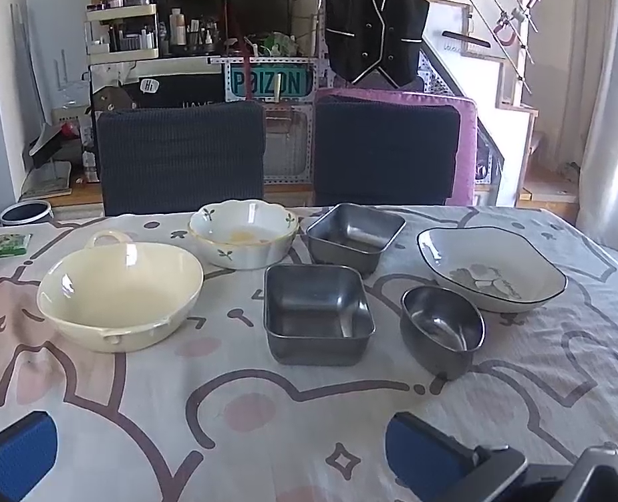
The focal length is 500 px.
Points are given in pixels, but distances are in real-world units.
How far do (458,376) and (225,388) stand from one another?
232 mm

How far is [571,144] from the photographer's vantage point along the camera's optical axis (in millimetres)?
3046

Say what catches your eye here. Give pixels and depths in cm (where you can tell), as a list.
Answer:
- leaf-patterned plate (492, 269): 69.6 cm
- small steel cup (441, 331)
- cream bowl (119, 295): 56.4 cm
- flowered bowl (244, 234)

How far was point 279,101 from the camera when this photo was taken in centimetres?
220.6

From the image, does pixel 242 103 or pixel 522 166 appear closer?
pixel 242 103

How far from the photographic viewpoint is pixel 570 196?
9.242 ft

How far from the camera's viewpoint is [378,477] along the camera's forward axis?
0.370 metres

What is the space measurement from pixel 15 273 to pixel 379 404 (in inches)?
19.96

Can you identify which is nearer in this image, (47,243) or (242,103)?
(47,243)

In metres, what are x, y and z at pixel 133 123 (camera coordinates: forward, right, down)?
(1.056, -0.387, -0.296)

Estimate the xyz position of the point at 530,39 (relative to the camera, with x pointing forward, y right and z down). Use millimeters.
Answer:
(2753, 1446, -1347)

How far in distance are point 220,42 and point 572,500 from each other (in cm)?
237.6

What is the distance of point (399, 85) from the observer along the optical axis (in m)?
2.212

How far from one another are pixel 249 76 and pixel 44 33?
119.5 cm

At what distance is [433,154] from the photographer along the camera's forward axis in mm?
1307

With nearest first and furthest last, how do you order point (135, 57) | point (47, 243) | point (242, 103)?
point (47, 243) < point (242, 103) < point (135, 57)

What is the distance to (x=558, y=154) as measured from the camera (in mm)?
3164

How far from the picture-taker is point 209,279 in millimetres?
620
